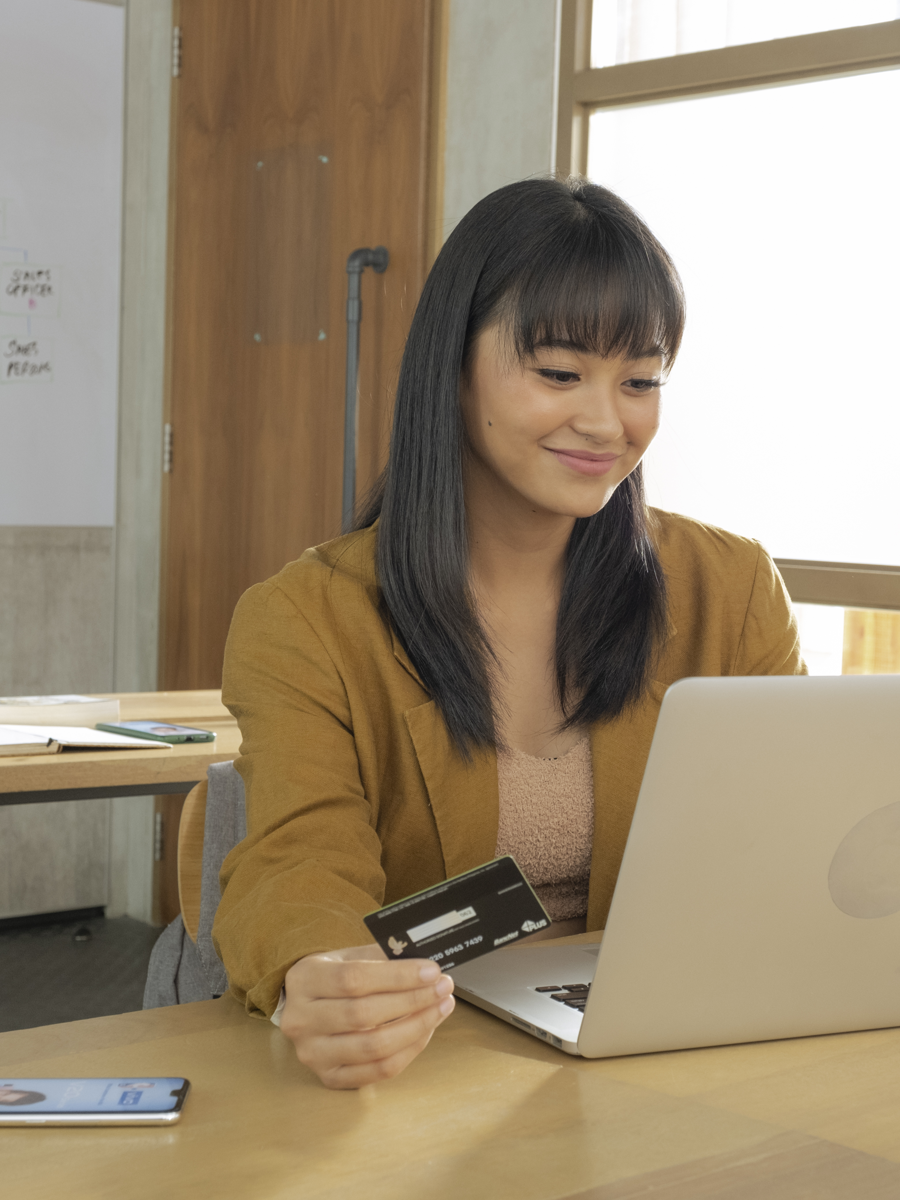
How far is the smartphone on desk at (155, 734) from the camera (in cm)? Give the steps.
Edge pixels: (101, 722), (208, 741)
True span ≈ 16.8 cm
Span in pixels = √((208 - 101)² + (741 - 722)²) = 109 px
Focal length ≈ 1600 px
Distance = focal length × true span / span in pixels = 1600 × 16.8 / 109 = 246.6 cm
